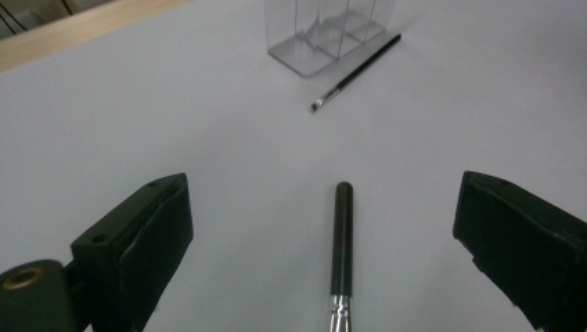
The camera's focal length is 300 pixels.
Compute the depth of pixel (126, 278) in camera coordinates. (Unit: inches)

2.4

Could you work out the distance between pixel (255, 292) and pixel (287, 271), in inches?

0.8

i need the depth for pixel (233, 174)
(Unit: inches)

8.4

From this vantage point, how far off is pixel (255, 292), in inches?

6.7

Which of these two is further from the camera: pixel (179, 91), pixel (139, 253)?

pixel (179, 91)

